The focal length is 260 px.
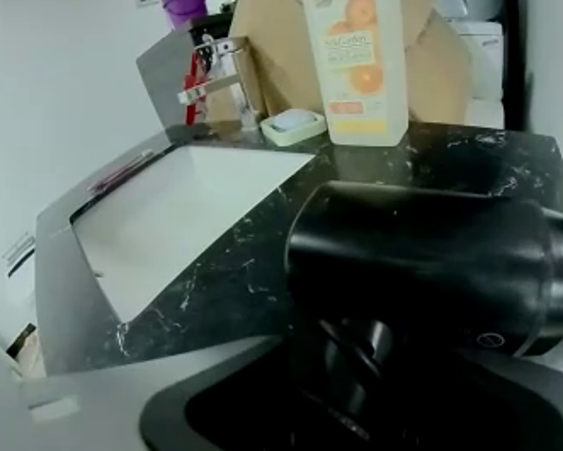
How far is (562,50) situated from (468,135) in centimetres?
57.7

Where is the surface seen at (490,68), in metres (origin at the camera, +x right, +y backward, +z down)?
(0.648, -0.573, -0.528)

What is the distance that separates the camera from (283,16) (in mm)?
330

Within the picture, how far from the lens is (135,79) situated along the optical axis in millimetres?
1960

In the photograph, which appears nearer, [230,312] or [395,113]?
[230,312]

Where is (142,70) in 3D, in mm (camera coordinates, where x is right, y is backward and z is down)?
(-656, -1042, -667)

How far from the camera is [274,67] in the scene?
42.6 cm

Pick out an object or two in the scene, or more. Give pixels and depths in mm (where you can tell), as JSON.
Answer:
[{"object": "black marble sink counter", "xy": [237, 262], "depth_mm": 214}, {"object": "black hair dryer", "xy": [434, 256]}]

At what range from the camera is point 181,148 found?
616 mm

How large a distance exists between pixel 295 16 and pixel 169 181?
33.9 centimetres

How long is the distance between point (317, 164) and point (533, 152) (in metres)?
0.258

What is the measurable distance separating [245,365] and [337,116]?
29.3 centimetres

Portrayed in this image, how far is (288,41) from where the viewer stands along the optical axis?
1.193ft

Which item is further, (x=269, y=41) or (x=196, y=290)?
(x=269, y=41)

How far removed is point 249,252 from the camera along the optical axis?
0.716ft

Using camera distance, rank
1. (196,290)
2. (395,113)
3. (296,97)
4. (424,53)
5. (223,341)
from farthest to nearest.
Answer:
(296,97)
(424,53)
(395,113)
(196,290)
(223,341)

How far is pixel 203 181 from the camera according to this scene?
402mm

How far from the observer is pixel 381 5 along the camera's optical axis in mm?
186
